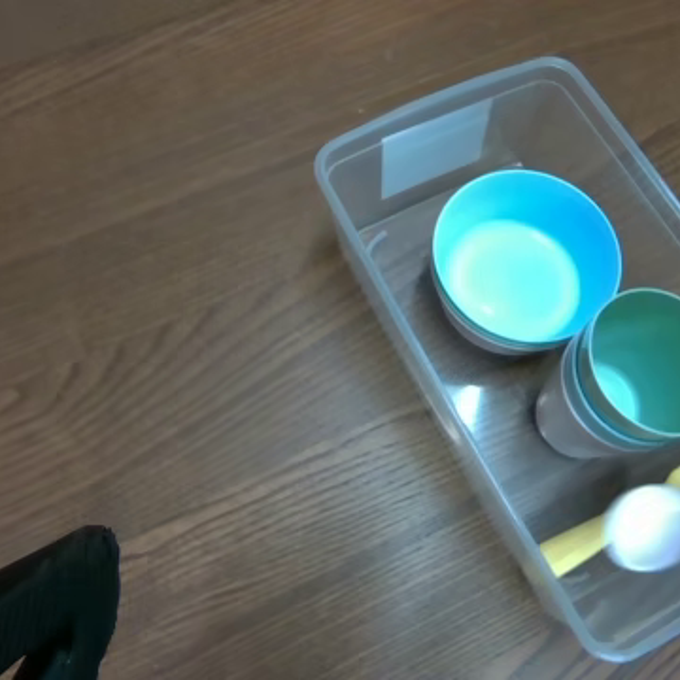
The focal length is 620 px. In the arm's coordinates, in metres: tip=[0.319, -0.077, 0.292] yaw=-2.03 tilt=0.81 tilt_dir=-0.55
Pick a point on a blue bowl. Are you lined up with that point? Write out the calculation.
Blue bowl: pixel (526, 246)
Where the gripper would land if lowered vertically: (373, 561)
Gap right in the image: about 0.100 m
Gap up in the image: about 0.212 m
Image right, in the arm's axes = (cos(yaw), sin(yaw)) = (cos(-2.03), sin(-2.03)) = (-0.443, -0.896)
Image up, in the arm's axes = (-sin(yaw), cos(yaw)) = (0.896, -0.443)
Move = gap right * image right + gap up * image up = 0.100 * (-0.443, -0.896) + 0.212 * (0.896, -0.443) = (0.146, -0.184) m
Target = tip + move = (0.319, -0.077) + (0.146, -0.184) = (0.465, -0.261) m
Length of the move = sqrt(0.146^2 + (-0.184)^2) = 0.235 m
Lined up (within 0.02 m)? 0.235 >= 0.02, so no
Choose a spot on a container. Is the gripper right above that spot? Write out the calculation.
Container: pixel (522, 116)
Where the gripper would land if lowered vertically: (373, 561)
Gap right in the image: about 0.091 m
Gap up in the image: about 0.290 m
Image right, in the arm's axes = (cos(yaw), sin(yaw)) = (cos(-2.03), sin(-2.03)) = (-0.443, -0.896)
Image up, in the arm's axes = (-sin(yaw), cos(yaw)) = (0.896, -0.443)
Move = gap right * image right + gap up * image up = 0.091 * (-0.443, -0.896) + 0.290 * (0.896, -0.443) = (0.220, -0.210) m
Target = tip + move = (0.319, -0.077) + (0.220, -0.210) = (0.539, -0.287) m
Length of the move = sqrt(0.220^2 + (-0.210)^2) = 0.304 m
Lined up (within 0.02 m)? 0.304 >= 0.02, so no
